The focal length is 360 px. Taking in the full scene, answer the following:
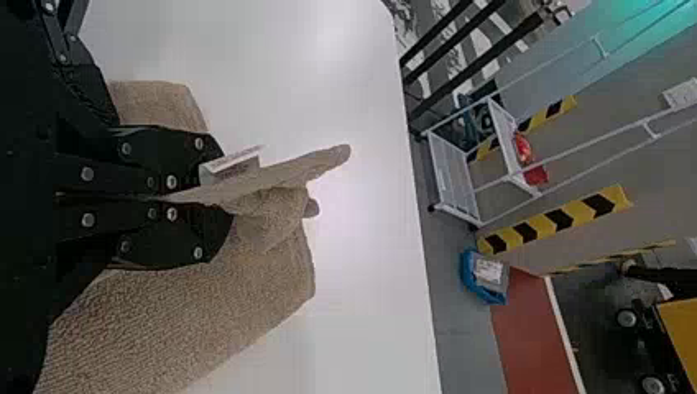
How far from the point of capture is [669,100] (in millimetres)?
1614

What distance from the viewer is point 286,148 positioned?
1.255 ft

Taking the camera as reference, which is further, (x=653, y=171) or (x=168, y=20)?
(x=653, y=171)

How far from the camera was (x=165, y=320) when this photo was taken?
0.726 feet

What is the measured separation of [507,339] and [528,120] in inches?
51.41

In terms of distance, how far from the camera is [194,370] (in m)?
0.226

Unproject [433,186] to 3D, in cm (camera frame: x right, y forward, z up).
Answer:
(47.8, 215.4, 5.5)

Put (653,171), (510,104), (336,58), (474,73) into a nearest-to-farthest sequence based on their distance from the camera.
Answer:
1. (336,58)
2. (653,171)
3. (474,73)
4. (510,104)

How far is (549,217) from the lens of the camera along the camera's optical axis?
1889 millimetres

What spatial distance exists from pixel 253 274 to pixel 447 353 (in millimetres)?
1596

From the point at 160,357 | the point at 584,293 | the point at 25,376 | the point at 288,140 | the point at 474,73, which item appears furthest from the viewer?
the point at 584,293

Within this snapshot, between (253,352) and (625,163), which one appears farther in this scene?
(625,163)

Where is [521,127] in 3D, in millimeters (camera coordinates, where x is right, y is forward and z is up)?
(1047, 2215, 426)

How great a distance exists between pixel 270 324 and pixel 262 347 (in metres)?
0.024

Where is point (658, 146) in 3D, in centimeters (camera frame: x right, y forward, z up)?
(137.8, 160.0, 22.0)

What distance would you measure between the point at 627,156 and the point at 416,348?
1.834 m

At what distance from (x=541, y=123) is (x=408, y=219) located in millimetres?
2015

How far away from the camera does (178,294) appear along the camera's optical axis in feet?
0.754

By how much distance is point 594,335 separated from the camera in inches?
112.29

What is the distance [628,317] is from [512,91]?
2425 millimetres

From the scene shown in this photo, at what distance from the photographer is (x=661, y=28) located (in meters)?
1.780

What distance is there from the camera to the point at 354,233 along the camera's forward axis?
39.3 cm

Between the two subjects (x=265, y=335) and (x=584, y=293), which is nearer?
(x=265, y=335)
